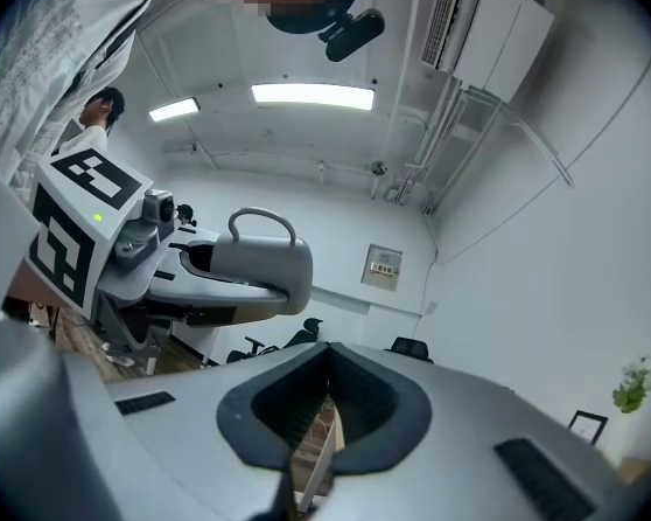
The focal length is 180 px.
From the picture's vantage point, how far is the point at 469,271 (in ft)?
4.472

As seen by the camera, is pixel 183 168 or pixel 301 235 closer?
pixel 301 235

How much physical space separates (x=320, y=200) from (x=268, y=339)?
6.485 feet

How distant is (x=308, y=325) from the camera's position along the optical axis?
1.880 meters

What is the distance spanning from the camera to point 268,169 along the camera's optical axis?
8.402 ft

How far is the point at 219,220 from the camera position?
2.438 meters

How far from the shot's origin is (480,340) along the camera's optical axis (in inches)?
39.92

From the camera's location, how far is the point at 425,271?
2.067 meters

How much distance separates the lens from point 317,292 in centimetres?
214.6

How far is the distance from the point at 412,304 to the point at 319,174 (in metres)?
2.153

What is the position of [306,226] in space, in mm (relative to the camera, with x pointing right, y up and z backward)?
(-259, 463, -2337)

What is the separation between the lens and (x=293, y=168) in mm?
2434

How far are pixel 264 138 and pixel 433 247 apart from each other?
9.254 feet

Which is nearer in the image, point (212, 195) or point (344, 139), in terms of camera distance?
point (344, 139)

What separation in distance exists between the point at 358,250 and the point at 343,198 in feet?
2.697

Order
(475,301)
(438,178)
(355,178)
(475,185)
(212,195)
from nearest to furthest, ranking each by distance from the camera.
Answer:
(475,301) < (475,185) < (438,178) < (355,178) < (212,195)

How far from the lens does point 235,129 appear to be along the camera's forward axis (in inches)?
82.59

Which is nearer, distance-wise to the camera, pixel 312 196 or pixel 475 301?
pixel 475 301

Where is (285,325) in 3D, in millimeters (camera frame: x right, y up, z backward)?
(-489, -789, -2054)

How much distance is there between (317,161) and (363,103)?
106.1 cm

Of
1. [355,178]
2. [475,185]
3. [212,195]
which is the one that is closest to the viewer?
[475,185]

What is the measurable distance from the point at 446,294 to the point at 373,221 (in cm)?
127.7

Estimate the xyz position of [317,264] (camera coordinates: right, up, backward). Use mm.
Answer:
(-93, -50, -2175)
